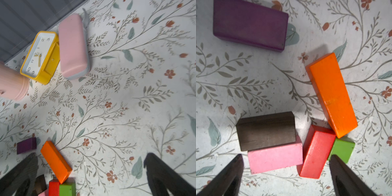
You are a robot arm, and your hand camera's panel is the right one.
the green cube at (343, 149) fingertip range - 8.1 centimeters
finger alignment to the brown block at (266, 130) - 2.2 centimeters left, then 0.8 centimeters up
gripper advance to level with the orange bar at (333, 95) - 4.4 centimeters
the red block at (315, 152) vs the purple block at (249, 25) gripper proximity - The red block
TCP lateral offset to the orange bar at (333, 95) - 4.9 centimeters right
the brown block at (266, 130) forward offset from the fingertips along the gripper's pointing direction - 2.6 centimeters
